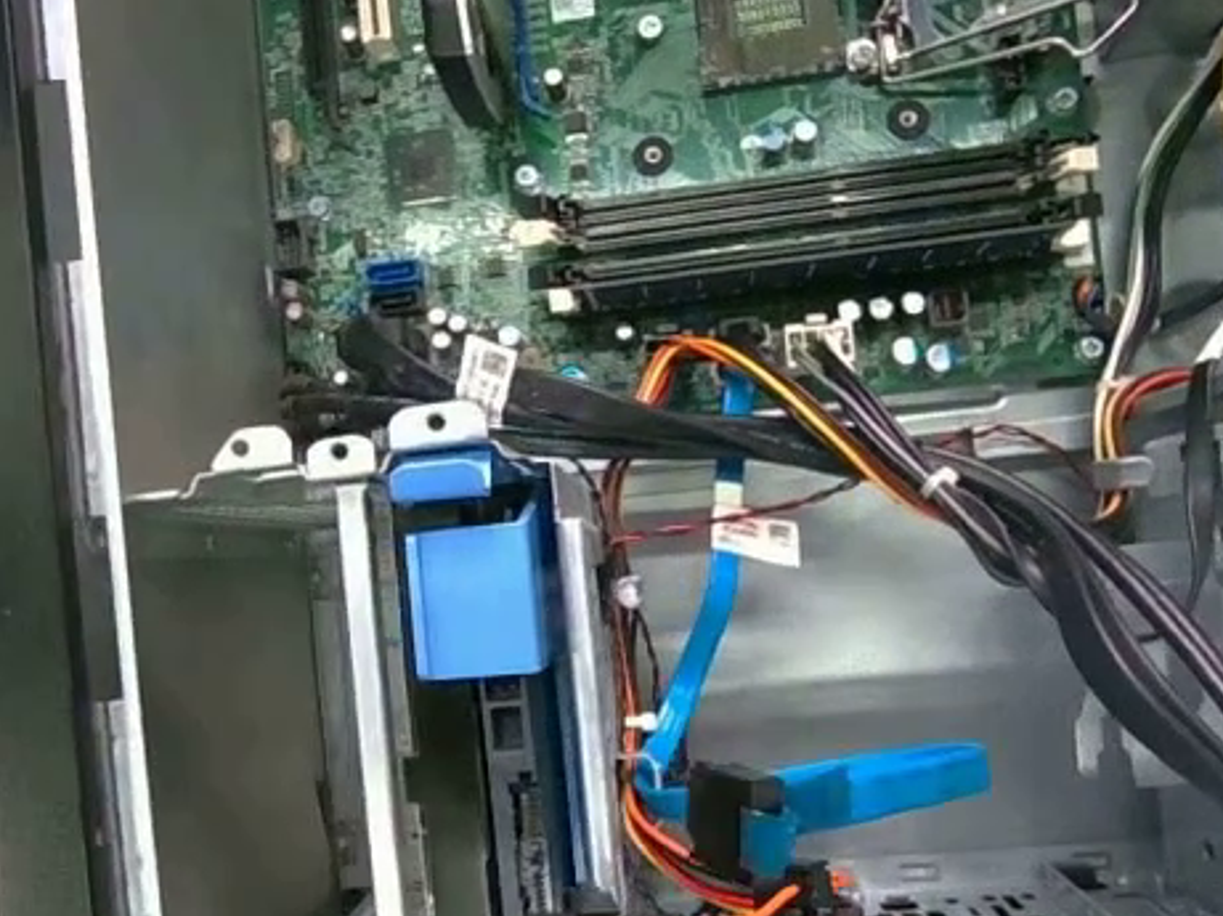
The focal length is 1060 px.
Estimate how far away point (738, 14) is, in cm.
31.4
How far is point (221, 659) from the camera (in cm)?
26.7
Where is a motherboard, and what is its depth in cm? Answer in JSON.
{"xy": [574, 136], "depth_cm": 32.2}
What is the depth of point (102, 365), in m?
0.18
